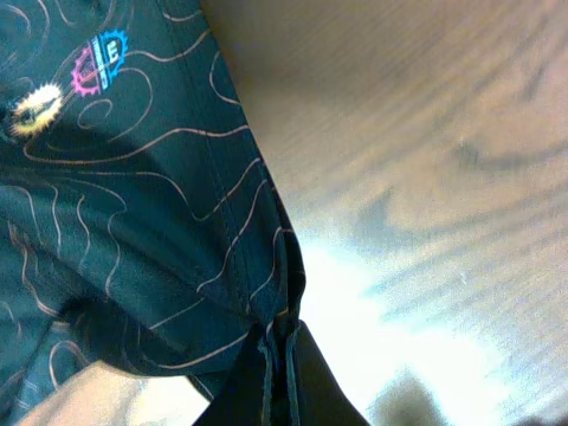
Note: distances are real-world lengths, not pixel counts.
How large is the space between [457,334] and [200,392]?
18.1 cm

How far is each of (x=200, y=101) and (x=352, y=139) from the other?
0.099 metres

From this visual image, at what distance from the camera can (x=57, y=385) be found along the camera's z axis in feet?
0.898

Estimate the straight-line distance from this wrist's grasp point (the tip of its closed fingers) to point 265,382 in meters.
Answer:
0.026

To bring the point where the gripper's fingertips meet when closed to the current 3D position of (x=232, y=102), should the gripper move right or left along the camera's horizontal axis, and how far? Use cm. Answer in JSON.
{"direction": "left", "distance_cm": 3.0}

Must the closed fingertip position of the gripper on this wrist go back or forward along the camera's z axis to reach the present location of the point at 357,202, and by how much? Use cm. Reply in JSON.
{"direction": "forward", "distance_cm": 15.6}

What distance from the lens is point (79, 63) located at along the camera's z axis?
24.7cm

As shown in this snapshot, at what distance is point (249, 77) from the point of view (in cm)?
24.5

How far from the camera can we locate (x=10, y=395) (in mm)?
277

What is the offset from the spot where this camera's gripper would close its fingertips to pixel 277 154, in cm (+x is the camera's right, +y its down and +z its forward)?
(-0.2, -7.2, 15.5)

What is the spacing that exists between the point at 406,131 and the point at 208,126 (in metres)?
0.125

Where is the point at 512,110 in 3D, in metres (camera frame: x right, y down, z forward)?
(0.143, -0.064, 0.240)

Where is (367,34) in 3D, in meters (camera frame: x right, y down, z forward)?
(0.052, -0.111, 0.238)

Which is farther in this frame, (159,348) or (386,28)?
(159,348)

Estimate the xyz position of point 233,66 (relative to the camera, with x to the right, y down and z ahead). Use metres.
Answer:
(-0.032, -0.094, 0.244)

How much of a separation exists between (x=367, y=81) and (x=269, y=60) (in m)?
0.063

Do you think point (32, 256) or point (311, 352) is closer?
point (311, 352)

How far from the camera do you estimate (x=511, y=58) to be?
236 millimetres

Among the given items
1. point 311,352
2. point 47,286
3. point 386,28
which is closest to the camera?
point 311,352

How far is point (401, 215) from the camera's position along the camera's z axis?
0.251 meters

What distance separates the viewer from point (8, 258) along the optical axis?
25.8 centimetres

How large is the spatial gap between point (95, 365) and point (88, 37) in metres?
0.226

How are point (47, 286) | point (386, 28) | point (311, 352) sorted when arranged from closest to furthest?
point (311, 352) → point (386, 28) → point (47, 286)

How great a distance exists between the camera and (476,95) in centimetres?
24.0

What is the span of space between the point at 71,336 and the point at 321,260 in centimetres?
18.3

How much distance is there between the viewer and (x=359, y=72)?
0.792 ft
